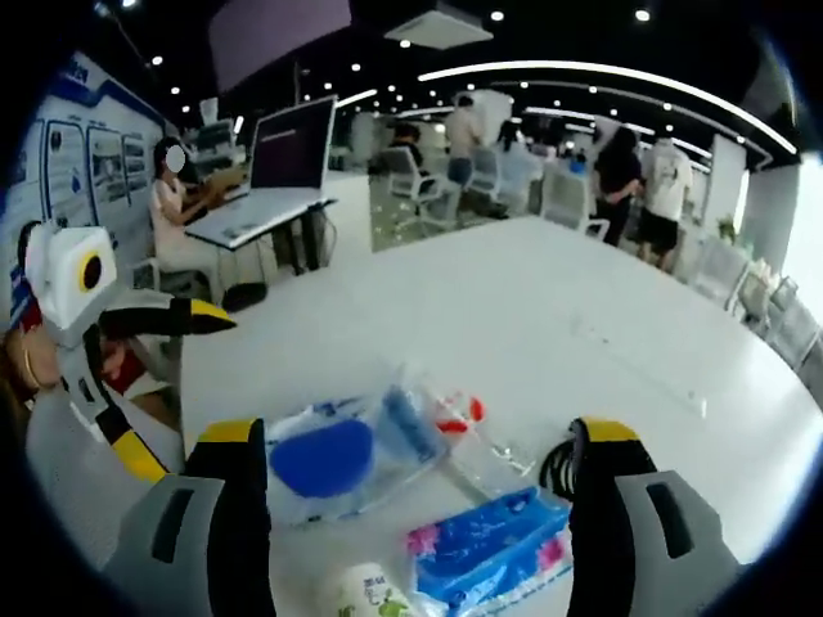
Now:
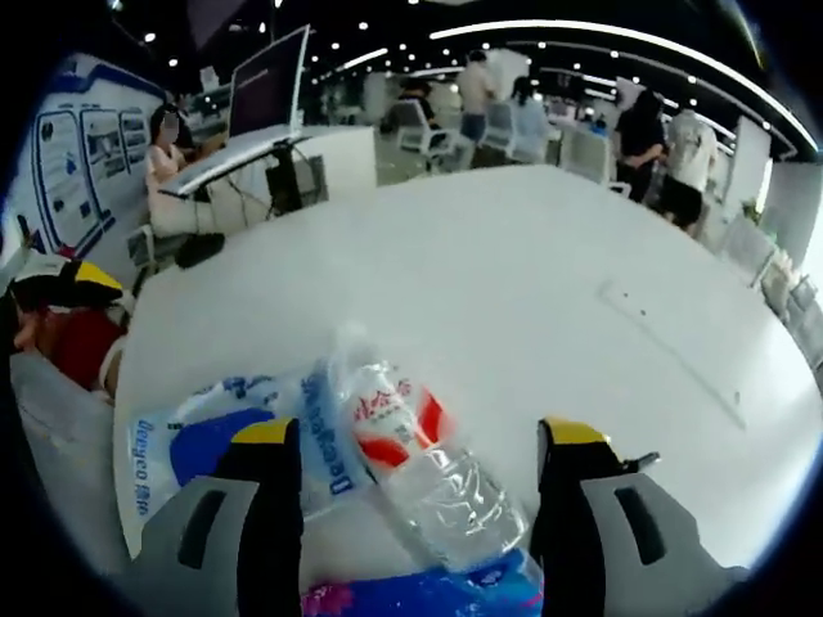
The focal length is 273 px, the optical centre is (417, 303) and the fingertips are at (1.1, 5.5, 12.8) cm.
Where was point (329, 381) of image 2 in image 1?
[405, 398]
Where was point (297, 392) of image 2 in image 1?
[380, 407]
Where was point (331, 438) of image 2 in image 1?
[413, 430]
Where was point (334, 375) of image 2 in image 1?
[408, 394]
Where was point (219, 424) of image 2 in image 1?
[316, 438]
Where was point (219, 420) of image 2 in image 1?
[313, 435]
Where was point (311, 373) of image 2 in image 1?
[388, 394]
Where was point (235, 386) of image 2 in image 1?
[324, 407]
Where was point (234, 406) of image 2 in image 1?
[325, 422]
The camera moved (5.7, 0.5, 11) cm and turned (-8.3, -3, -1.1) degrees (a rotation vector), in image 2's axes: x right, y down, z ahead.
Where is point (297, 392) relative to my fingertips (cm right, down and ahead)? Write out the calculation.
In image 1: (380, 407)
Lens distortion: too large to triangulate
Estimated depth ≈ 16.7 cm
Right of the camera ≈ -8.2 cm
Down from the camera ≈ 6.1 cm
Offset = (right, down, depth) - fingertips = (-8.2, 6.1, 16.7) - (1.1, 5.5, 12.8) = (-9.3, 0.6, 3.9) cm
Would the fingertips close on that exact spot? no
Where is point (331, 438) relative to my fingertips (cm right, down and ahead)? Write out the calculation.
In image 1: (413, 430)
Lens distortion: too large to triangulate
Estimated depth ≈ 13.3 cm
Right of the camera ≈ -4.8 cm
Down from the camera ≈ 7.5 cm
Offset = (right, down, depth) - fingertips = (-4.8, 7.5, 13.3) - (1.1, 5.5, 12.8) = (-5.9, 2.0, 0.5) cm
Would the fingertips close on that exact spot? no
